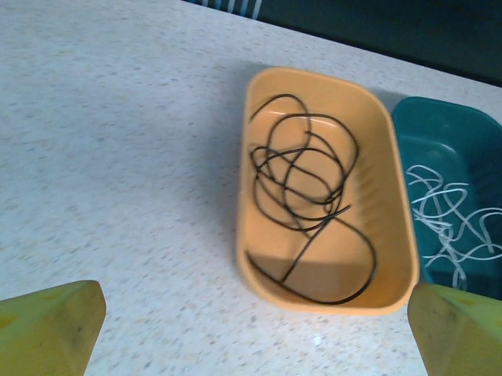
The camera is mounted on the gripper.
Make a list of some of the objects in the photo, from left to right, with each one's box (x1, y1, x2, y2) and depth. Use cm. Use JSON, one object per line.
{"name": "orange plastic tray", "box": [236, 67, 419, 315], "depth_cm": 32.0}
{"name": "black cord", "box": [246, 93, 377, 305], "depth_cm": 34.4}
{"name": "green plastic tray", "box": [392, 97, 502, 299], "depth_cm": 40.7}
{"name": "white string", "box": [406, 164, 502, 290], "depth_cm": 38.2}

